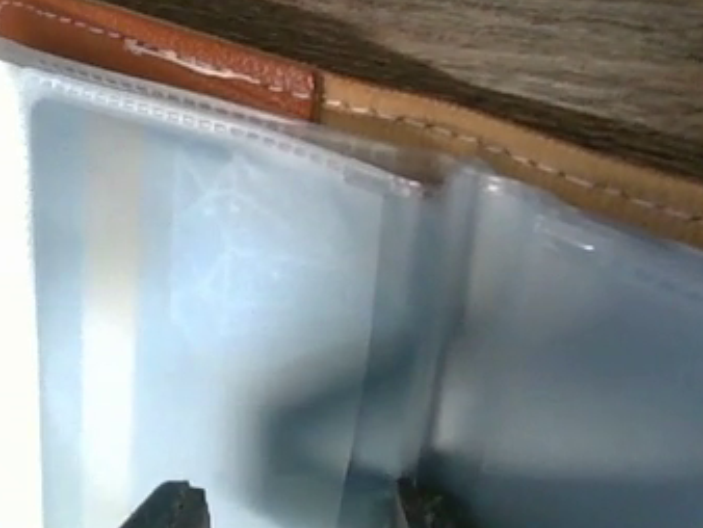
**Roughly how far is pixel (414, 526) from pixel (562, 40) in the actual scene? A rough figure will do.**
5 centimeters

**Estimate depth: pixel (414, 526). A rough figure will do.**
8 centimeters

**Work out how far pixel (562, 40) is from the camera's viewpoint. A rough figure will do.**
7 centimeters

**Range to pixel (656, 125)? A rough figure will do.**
7 centimeters

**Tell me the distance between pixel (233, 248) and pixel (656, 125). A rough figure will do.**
5 centimeters

